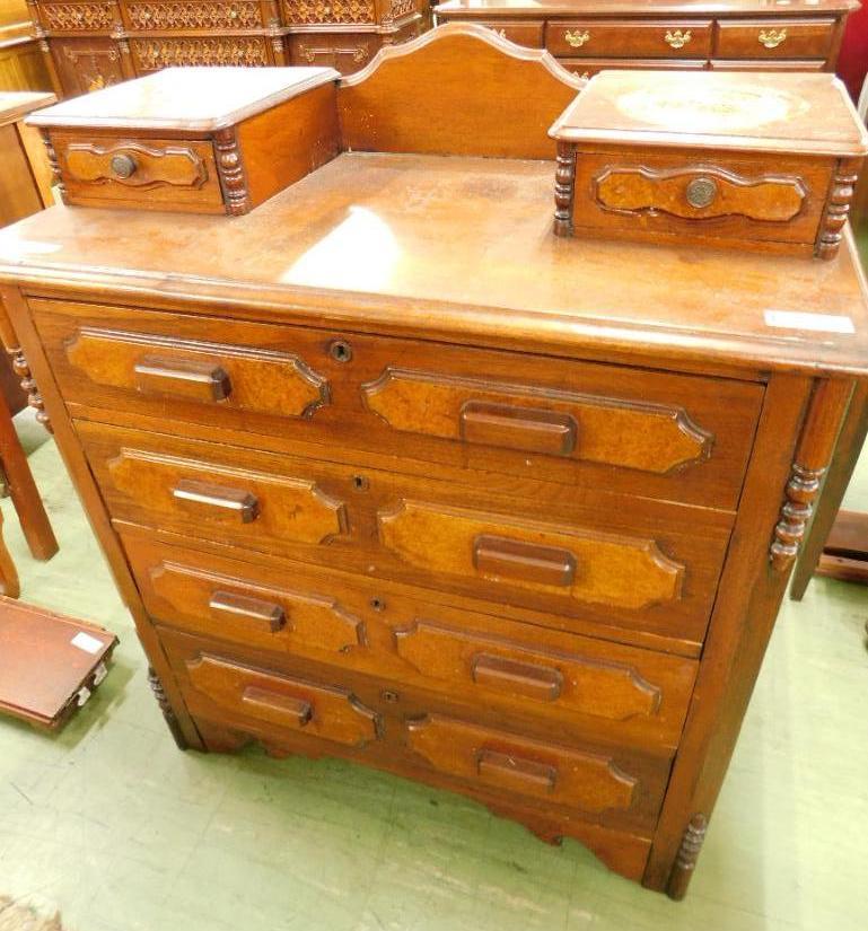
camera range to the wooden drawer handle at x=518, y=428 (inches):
51.2
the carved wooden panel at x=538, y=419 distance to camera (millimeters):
1294
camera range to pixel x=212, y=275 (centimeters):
136.4
